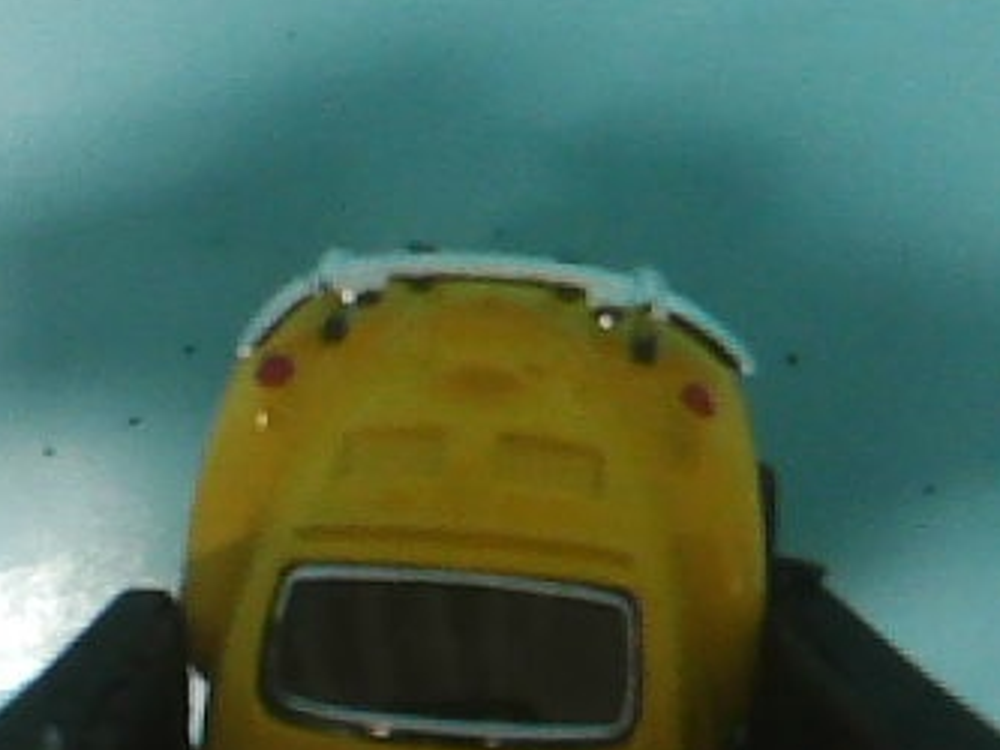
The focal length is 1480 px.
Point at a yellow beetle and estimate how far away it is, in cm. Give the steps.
Position in the image: (475, 559)
Opposite edges: (211, 690), (749, 690)
Size in the image = 749 - 211 = 538 px
True size ≈ 3.9 cm
Depth = focal length × true size / size in the image = 1480 × 3.9 / 538 = 10.7 cm
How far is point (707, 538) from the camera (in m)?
0.110
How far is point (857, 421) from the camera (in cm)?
15.0
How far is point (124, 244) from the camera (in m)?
0.146
